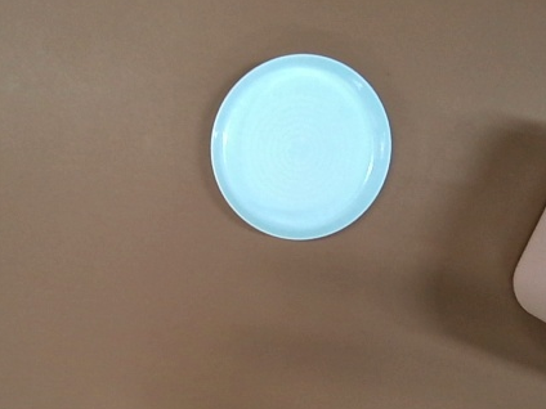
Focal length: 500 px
(1) How much is the width of the light blue plate? Answer in millimeters. A rough figure will do. Number only.
Solution: 187
(2) Tell me how far into the scene the light blue plate sits, measured from the camera. Answer in millimeters. A rough figure will do. Number only.
Solution: 524
